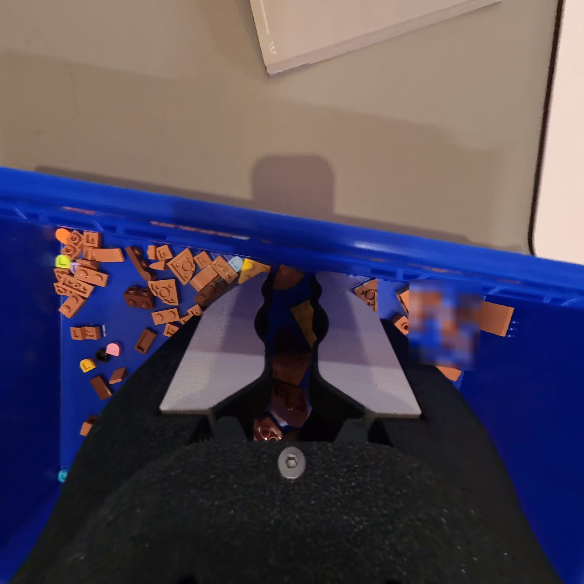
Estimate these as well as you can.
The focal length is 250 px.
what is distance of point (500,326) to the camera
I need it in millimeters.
130 mm.
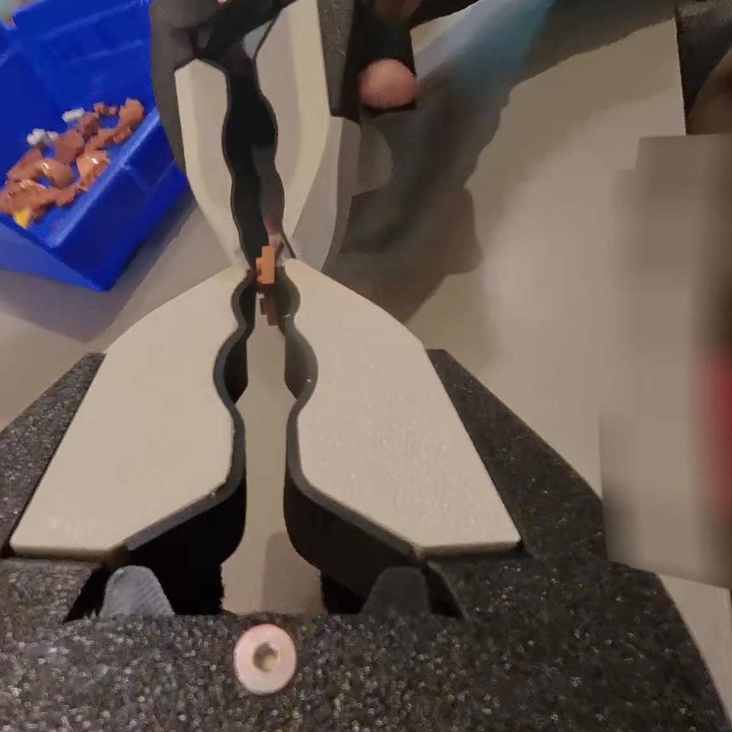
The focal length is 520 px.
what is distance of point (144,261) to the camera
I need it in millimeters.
286 mm.
